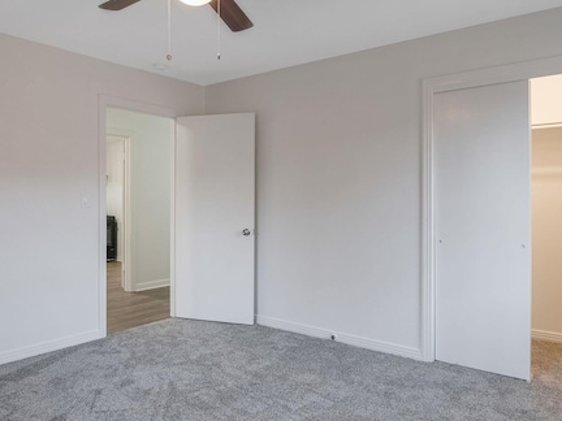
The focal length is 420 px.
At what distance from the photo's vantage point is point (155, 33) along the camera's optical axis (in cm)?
308

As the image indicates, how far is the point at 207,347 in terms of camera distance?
3.52m

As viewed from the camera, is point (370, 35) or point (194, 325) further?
point (194, 325)

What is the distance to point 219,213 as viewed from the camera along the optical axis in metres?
4.30

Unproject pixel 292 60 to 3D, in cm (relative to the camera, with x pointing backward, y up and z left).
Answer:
(-383, 138, -9)

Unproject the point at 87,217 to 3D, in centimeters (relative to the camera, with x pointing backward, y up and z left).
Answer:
(-356, -6, 171)

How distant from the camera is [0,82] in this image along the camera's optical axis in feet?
9.85

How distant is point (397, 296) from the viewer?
346cm

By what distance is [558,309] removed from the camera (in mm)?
3849

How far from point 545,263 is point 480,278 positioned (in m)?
1.18

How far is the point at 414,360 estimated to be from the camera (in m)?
3.34

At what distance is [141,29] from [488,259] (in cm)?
305

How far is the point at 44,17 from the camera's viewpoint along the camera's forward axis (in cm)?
277

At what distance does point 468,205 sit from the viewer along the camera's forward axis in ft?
10.5

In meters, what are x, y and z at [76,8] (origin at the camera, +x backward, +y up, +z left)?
(-2.65, 1.34, 1.36)

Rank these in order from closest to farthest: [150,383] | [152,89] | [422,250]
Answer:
[150,383] → [422,250] → [152,89]

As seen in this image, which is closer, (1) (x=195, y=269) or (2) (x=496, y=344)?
(2) (x=496, y=344)

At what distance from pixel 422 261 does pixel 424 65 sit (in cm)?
153

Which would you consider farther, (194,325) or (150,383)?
(194,325)

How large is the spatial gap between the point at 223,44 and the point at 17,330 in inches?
110

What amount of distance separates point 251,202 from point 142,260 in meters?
2.31

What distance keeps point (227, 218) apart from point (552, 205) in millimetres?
2996

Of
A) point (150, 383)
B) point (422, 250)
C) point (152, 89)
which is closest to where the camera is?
point (150, 383)
